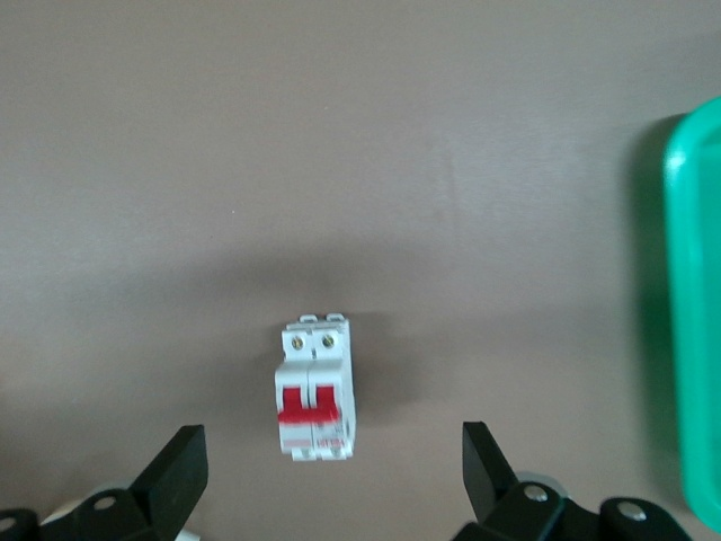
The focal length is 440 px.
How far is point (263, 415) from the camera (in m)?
0.297
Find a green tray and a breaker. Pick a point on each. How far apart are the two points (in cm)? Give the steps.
Green tray: at (692, 158), depth ≈ 24.0 cm
Breaker: at (313, 377), depth ≈ 22.8 cm
Difference in the image plane ≈ 24.0 cm
Depth difference = 24.0 − 22.8 = 1.2 cm
Distance = √(difference in the image plane² + depth difference²) = √(24.0² + 1.2²) = 24.0 cm
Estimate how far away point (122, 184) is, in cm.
28.5
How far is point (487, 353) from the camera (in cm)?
28.5
